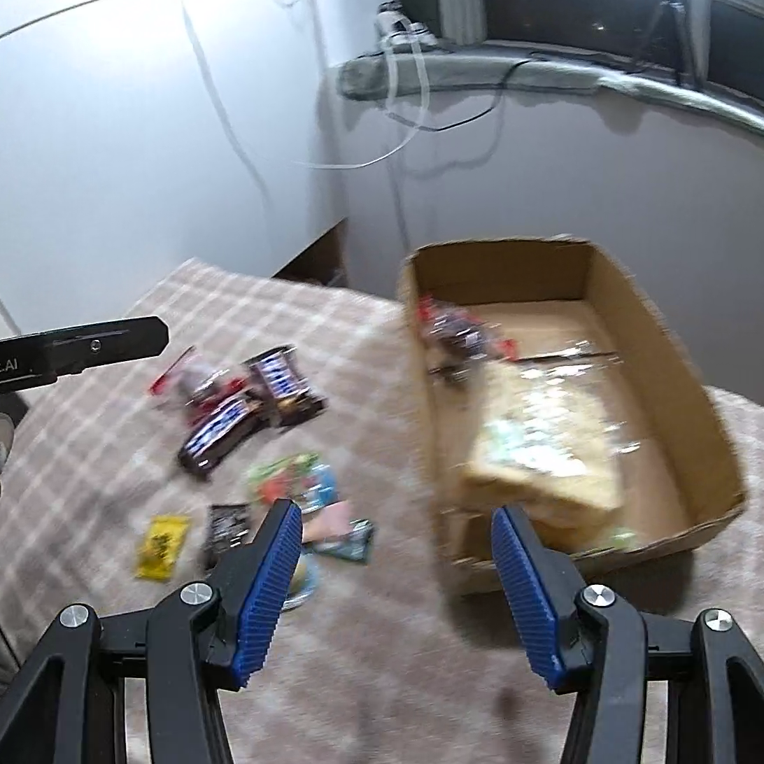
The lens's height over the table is 228 mm.
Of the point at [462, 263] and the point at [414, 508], the point at [462, 263] is higher.
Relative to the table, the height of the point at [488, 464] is 73 mm.
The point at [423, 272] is 41 mm above the table.
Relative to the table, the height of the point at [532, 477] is 72 mm.
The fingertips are 108 mm off the table.
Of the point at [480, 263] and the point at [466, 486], the point at [466, 486] is higher.
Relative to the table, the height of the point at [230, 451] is 0 mm.
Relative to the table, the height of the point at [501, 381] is 55 mm.
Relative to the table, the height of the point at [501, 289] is 18 mm.
